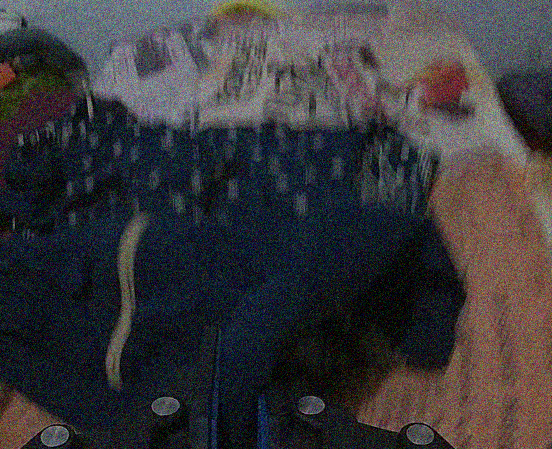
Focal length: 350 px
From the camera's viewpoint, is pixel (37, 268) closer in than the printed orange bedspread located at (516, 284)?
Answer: nope
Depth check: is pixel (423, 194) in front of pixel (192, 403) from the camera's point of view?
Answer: nope
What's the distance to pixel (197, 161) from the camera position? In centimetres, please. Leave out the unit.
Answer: 27.9
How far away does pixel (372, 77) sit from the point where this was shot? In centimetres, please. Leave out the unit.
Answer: 51.2
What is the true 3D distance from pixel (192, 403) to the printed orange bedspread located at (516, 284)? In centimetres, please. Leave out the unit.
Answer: 20.2
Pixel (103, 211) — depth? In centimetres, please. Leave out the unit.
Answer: 30.1
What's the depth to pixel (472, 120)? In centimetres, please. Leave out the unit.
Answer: 42.2
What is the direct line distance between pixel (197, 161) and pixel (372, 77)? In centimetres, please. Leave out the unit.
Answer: 36.7
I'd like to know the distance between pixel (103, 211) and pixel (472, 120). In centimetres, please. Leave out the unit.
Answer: 46.8
